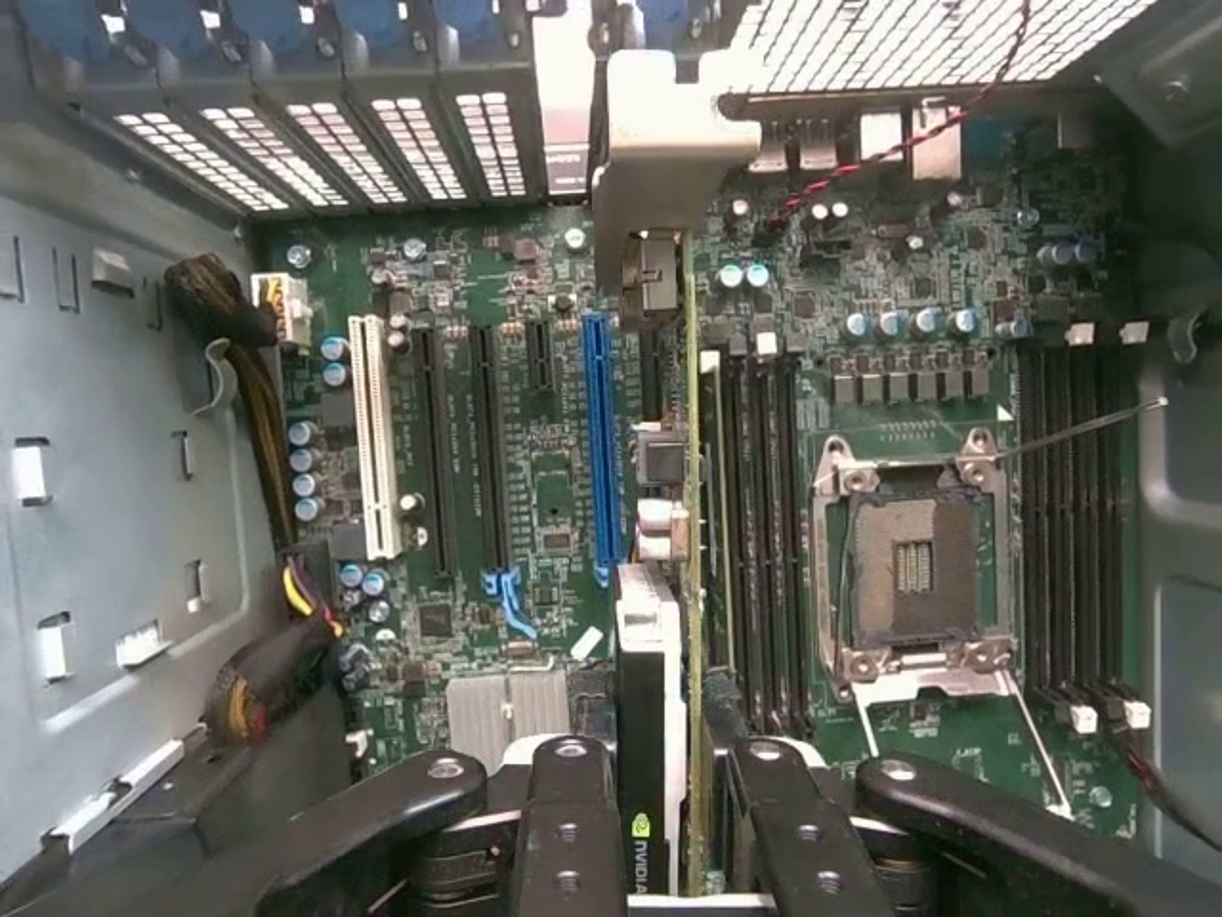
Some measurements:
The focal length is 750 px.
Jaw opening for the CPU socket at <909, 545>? 0.077 m
